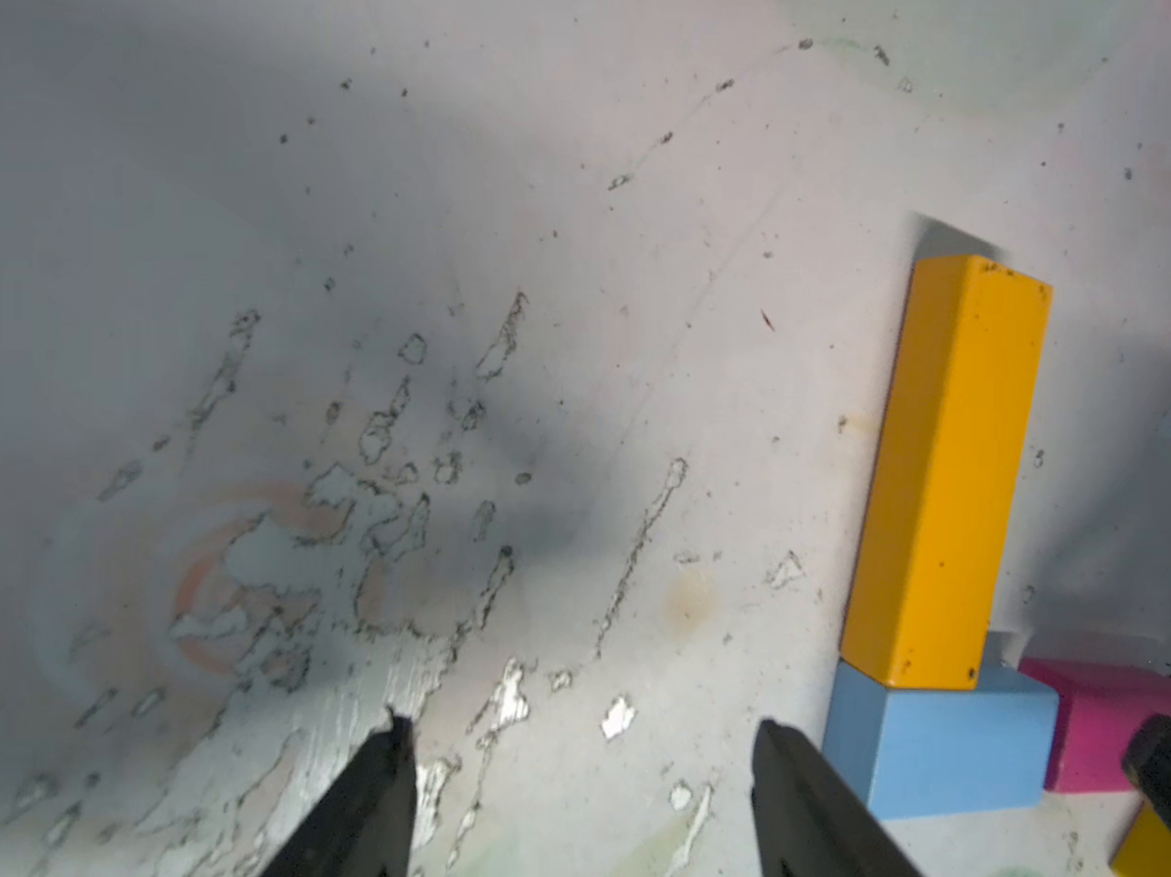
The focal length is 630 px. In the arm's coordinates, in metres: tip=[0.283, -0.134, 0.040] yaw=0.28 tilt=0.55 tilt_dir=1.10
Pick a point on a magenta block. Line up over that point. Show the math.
Magenta block: at (1112, 699)
Where the gripper would land: (529, 633)
Gap right in the picture: about 0.155 m
Gap up in the picture: about -0.037 m
Picture right, in the arm's axes = (cos(yaw), sin(yaw)) = (cos(0.28), sin(0.28)) = (0.961, 0.276)
Picture up, in the arm's axes = (-sin(yaw), cos(yaw)) = (-0.276, 0.961)
Move = gap right * picture right + gap up * picture up = 0.155 * (0.961, 0.276) + (-0.037) * (-0.276, 0.961) = (0.159, 0.007) m
Goal = tip + move = (0.283, -0.134) + (0.159, 0.007) = (0.442, -0.127) m
Length of the move = sqrt(0.159^2 + 0.007^2) = 0.159 m
Lined up already (within 0.02 m)? 0.159 >= 0.02, so no
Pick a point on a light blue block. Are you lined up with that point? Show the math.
Light blue block: at (924, 750)
Where the gripper would land: (529, 633)
Gap right in the picture: about 0.088 m
Gap up in the picture: about -0.035 m
Picture right, in the arm's axes = (cos(yaw), sin(yaw)) = (cos(0.28), sin(0.28)) = (0.961, 0.276)
Picture up, in the arm's axes = (-sin(yaw), cos(yaw)) = (-0.276, 0.961)
Move = gap right * picture right + gap up * picture up = 0.088 * (0.961, 0.276) + (-0.035) * (-0.276, 0.961) = (0.094, -0.009) m
Goal = tip + move = (0.283, -0.134) + (0.094, -0.009) = (0.377, -0.143) m
Length of the move = sqrt(0.094^2 + (-0.009)^2) = 0.094 m
Lined up (within 0.02 m)? 0.094 >= 0.02, so no
